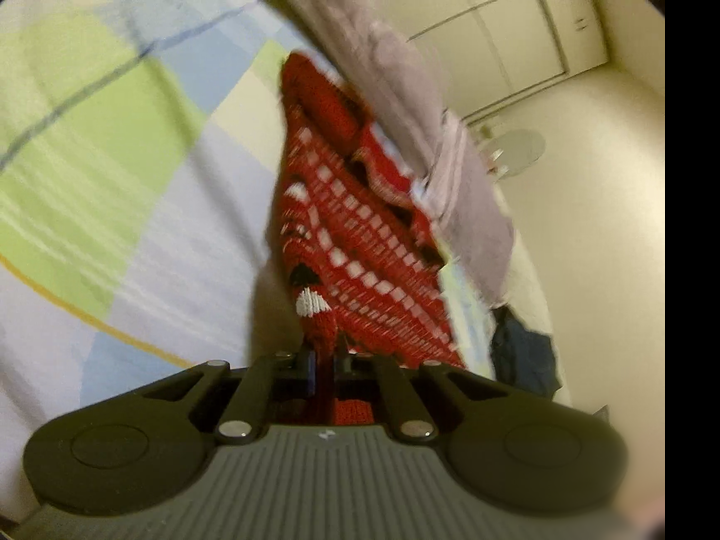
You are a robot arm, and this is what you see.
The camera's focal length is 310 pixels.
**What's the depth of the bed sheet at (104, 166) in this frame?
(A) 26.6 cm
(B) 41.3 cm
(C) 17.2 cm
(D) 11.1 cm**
D

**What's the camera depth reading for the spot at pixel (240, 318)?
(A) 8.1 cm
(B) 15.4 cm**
B

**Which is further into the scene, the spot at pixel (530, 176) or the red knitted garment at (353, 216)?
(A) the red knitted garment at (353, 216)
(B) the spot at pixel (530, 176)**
B

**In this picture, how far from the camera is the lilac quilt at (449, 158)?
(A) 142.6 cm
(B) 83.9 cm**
B

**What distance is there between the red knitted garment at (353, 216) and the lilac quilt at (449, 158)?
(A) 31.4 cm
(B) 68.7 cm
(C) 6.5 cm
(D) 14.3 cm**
B

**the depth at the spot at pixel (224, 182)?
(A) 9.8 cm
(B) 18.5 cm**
B

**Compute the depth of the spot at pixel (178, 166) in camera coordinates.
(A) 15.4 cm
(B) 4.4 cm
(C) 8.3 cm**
A

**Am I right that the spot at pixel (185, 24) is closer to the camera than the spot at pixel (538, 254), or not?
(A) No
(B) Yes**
B

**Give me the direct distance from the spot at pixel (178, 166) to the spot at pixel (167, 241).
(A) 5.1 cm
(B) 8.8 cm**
A

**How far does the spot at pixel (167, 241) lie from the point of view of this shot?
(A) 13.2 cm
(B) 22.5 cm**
A

